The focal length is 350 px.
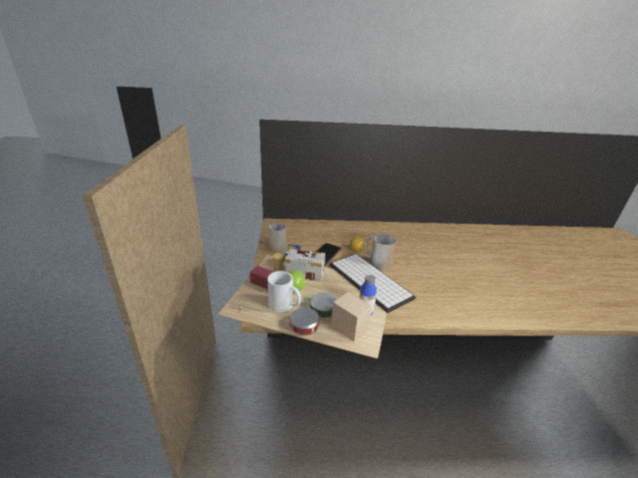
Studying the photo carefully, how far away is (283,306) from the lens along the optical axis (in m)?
1.03

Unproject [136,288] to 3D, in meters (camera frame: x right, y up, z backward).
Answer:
(-0.519, -0.140, -0.981)

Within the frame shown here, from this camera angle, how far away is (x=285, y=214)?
5.312 feet

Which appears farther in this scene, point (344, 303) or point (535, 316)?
point (535, 316)

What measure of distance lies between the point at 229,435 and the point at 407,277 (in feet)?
3.46

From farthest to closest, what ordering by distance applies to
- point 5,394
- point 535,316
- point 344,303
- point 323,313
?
point 5,394
point 535,316
point 323,313
point 344,303

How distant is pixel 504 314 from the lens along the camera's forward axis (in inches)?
42.97

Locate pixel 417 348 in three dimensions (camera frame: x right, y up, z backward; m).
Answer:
(0.570, -0.634, -2.010)

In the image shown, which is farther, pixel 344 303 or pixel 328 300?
pixel 328 300

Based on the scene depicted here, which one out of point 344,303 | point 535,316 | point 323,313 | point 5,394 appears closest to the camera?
point 344,303

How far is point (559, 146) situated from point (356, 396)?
4.850ft

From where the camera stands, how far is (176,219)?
1294 mm

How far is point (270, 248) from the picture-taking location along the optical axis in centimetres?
133.6

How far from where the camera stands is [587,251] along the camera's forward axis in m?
1.46

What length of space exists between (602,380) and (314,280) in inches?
71.24

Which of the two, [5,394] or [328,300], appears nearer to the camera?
[328,300]

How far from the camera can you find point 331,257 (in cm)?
130.8

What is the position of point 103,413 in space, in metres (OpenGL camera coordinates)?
(-0.985, -0.798, -1.579)

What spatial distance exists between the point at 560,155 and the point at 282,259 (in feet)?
4.29

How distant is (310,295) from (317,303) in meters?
0.07

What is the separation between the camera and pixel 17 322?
6.662 ft

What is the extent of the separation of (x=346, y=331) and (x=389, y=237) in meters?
0.44

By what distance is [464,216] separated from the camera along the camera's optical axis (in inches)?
65.31
